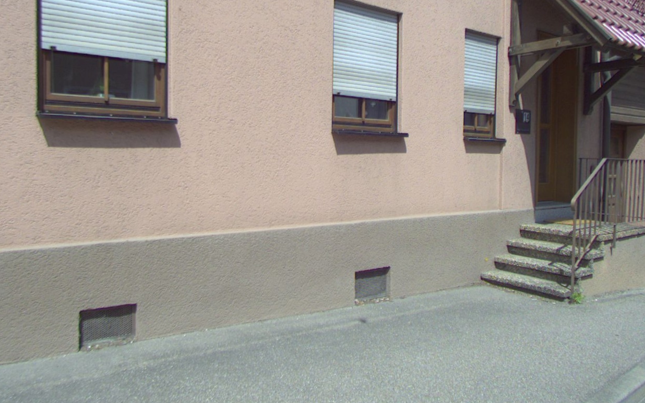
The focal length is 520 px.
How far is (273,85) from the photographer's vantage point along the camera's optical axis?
14.4 ft

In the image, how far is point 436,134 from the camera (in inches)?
225

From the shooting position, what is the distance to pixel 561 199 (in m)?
7.68

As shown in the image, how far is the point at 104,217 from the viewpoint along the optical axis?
3631mm

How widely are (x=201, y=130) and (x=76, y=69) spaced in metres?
1.00

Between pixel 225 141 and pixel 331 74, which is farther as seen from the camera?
pixel 331 74

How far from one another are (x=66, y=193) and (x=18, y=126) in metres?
0.52

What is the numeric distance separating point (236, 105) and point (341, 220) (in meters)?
1.49

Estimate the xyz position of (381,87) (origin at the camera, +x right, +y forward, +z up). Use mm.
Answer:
(597, 5273, 1121)

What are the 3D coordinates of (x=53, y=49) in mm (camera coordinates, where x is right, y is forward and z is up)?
(-1910, 3512, 1036)

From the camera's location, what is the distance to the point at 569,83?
7578 mm

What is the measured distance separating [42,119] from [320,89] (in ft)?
7.75

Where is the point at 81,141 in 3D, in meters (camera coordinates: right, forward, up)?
(-1.68, 3.50, 0.41)

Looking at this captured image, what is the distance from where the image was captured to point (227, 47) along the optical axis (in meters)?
4.11

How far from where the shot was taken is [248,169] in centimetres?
431

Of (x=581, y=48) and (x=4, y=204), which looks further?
(x=581, y=48)

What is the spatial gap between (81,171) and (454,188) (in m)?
4.01

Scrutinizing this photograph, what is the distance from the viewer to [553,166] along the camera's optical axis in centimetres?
771

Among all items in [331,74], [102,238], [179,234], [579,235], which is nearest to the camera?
[102,238]

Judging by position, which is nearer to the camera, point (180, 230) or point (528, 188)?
point (180, 230)

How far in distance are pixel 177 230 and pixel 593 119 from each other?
660cm

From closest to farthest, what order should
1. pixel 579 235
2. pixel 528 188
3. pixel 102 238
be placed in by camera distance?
1. pixel 102 238
2. pixel 579 235
3. pixel 528 188

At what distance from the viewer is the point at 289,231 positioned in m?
4.56
